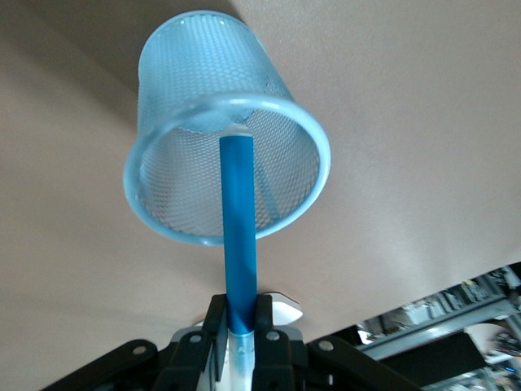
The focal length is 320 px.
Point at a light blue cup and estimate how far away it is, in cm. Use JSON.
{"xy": [208, 77], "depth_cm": 11.4}
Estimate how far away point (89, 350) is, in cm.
48.8
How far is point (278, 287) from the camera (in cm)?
46.7
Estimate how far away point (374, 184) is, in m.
0.324
